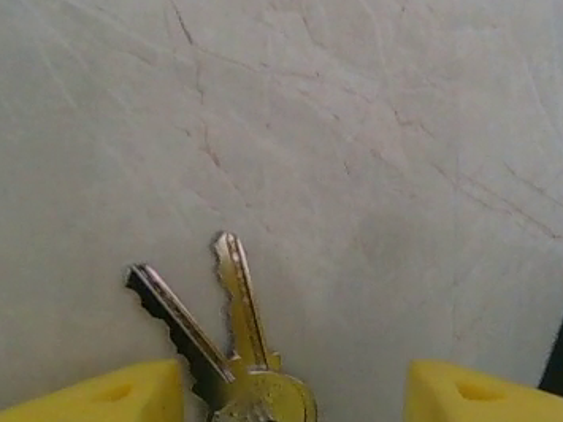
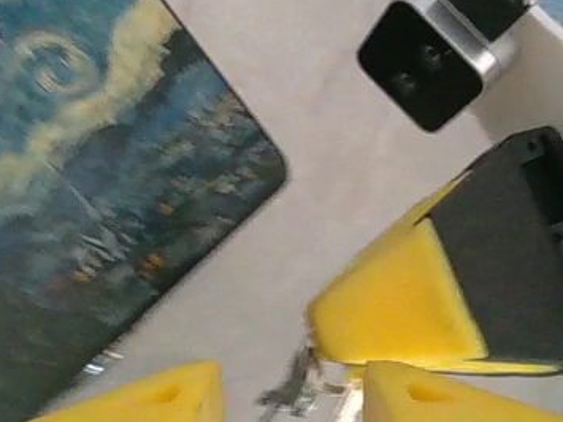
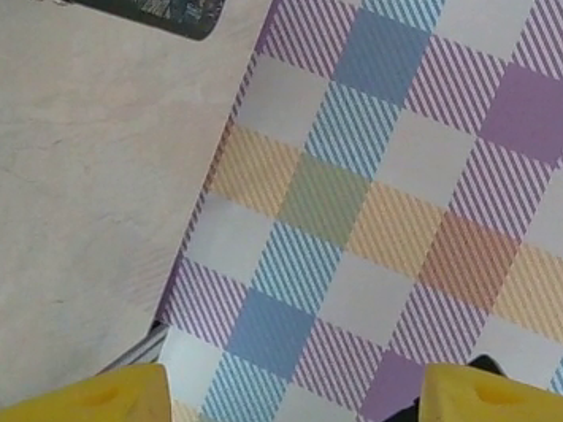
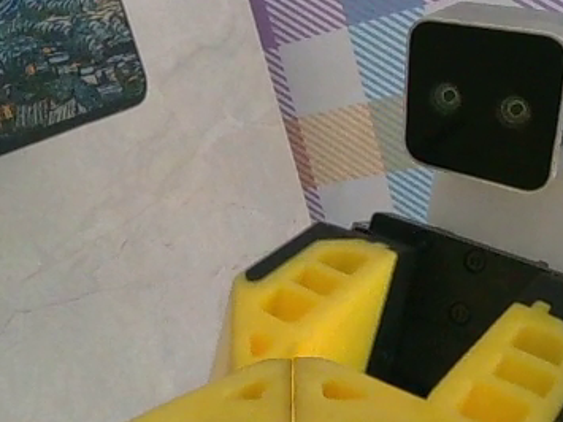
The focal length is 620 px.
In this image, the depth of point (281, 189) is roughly 644mm.
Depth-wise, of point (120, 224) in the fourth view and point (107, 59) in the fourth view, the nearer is point (107, 59) in the fourth view.
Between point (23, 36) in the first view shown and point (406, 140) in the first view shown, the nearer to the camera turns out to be point (23, 36) in the first view shown.
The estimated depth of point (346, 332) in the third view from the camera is 746mm.
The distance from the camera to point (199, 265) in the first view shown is 97mm.
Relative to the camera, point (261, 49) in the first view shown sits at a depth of 97mm.
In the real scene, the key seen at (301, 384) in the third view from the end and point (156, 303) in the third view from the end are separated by 102mm, point to point.
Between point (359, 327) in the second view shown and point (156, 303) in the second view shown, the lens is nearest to point (359, 327) in the second view shown.
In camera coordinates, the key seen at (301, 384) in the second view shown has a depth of 165mm.
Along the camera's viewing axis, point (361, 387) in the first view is 113mm out.
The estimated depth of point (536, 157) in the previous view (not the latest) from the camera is 669mm.
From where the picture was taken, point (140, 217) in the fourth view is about 432mm away.
